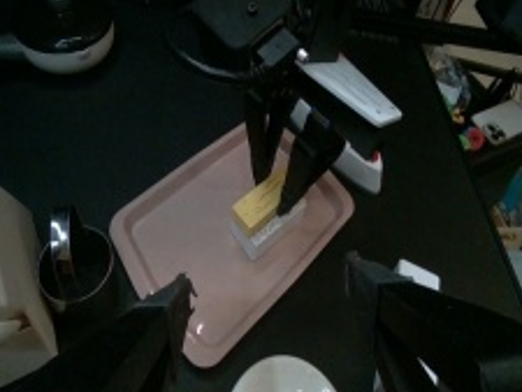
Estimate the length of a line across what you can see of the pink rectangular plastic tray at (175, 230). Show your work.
Physical size ≈ 17.5 cm
Opposite edges: (168, 174), (286, 292)
Size in the image = √((286 - 168)² + (292 - 174)²) = 167 px
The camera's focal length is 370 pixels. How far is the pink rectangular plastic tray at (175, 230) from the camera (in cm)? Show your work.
Depth = focal length · physical size / size in the image = 370 · 17.5 / 167 = 38.8 cm
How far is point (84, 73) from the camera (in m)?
0.51
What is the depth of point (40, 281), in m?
0.31
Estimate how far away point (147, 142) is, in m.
0.46
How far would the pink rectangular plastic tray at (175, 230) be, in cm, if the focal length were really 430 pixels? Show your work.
Depth = focal length · physical size / size in the image = 430 · 17.5 / 167 = 45.1 cm
